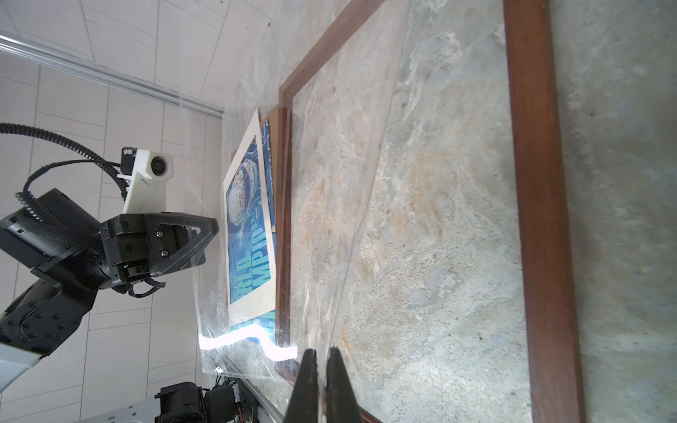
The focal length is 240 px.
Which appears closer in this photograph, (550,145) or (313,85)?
(550,145)

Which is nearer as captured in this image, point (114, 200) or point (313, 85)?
point (313, 85)

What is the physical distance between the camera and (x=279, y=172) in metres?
0.405

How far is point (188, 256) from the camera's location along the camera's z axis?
286mm

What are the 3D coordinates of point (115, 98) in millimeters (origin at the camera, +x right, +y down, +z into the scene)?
(-633, -365, 709)

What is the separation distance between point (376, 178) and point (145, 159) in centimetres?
27.0

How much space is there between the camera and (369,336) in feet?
0.796

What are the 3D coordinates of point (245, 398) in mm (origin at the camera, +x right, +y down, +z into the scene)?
(-164, 322, 477)

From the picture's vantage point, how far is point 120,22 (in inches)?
21.69

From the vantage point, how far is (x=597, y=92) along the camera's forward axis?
126mm

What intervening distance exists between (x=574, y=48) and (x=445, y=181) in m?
0.093

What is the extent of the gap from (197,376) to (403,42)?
37.42 inches

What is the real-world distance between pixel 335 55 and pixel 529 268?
314mm

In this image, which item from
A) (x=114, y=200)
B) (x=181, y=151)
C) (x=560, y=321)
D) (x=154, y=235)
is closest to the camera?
(x=560, y=321)

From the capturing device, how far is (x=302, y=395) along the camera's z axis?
7.0 centimetres

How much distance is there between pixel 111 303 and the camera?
0.656 m

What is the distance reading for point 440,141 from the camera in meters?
0.193
